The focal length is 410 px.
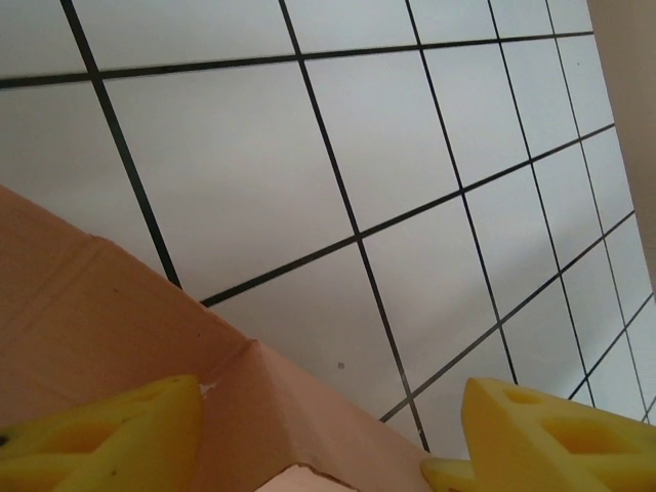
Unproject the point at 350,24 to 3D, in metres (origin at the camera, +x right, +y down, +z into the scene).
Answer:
(0.014, -0.130, 0.234)

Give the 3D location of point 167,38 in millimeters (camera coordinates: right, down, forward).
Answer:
(-69, -91, 174)

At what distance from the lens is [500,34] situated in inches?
12.80

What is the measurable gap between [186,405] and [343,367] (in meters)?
0.137

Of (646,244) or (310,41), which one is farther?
(646,244)

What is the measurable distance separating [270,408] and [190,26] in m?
0.169

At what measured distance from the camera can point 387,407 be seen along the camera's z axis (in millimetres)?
228

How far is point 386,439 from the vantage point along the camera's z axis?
140 millimetres

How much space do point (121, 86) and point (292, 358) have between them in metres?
0.140

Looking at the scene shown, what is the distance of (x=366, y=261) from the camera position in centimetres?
22.7

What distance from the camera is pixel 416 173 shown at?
256mm

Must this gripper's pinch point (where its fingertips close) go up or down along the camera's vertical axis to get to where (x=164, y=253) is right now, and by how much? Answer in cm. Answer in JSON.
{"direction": "up", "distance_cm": 3.2}

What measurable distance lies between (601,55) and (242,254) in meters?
0.475

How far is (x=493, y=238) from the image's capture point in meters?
0.297

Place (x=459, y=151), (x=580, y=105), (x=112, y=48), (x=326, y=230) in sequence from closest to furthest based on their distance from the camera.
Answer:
(x=112, y=48) → (x=326, y=230) → (x=459, y=151) → (x=580, y=105)

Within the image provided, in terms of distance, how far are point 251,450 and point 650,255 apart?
54.7 cm

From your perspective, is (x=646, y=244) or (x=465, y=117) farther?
(x=646, y=244)

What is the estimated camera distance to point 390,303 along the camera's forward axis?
9.22 inches

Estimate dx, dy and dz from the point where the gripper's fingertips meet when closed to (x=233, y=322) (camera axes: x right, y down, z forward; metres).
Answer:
(-0.043, -0.001, 0.087)

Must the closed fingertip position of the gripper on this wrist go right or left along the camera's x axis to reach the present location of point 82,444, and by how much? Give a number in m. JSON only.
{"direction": "left", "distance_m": 0.045}

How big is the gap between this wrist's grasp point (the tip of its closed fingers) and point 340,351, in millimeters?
121

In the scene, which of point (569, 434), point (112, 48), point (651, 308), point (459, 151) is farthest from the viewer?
point (651, 308)

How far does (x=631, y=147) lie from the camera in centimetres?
46.1

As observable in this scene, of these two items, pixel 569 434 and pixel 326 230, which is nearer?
pixel 569 434

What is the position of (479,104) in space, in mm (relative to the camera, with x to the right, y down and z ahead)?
(114, -107, 300)

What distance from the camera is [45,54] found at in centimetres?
14.8

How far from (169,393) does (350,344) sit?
0.145 meters
